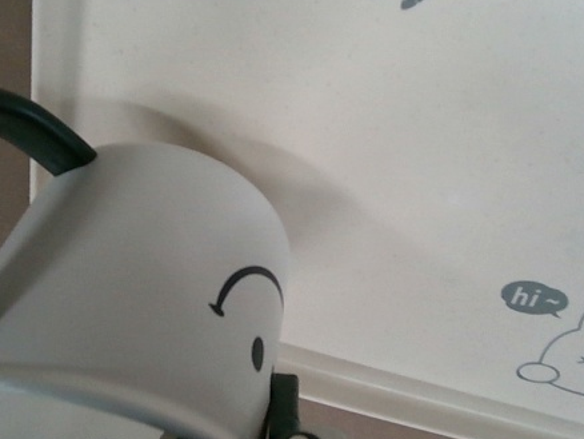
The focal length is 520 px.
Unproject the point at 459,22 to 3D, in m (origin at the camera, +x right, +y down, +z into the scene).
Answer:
(0.051, -0.060, 0.158)

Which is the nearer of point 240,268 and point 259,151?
point 240,268

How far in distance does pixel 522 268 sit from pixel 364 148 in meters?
0.081

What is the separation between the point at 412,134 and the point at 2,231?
0.173 m

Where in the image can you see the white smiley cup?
[128, 287]

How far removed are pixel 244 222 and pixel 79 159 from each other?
0.160 ft

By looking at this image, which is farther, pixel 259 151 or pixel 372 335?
pixel 372 335

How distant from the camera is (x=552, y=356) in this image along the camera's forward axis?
8.86 inches

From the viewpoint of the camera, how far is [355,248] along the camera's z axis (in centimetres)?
20.5

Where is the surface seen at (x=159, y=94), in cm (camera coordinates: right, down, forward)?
(-4.6, -4.3, 17.9)

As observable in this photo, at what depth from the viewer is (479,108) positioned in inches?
6.75

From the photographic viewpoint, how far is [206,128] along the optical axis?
18.4 cm

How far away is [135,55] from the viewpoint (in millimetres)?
172

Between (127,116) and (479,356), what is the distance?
0.584ft

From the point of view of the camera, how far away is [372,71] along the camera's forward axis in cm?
16.8

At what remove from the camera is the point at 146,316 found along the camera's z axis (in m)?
0.111

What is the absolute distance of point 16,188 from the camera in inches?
8.12

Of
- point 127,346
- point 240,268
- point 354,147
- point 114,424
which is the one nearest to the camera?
point 127,346
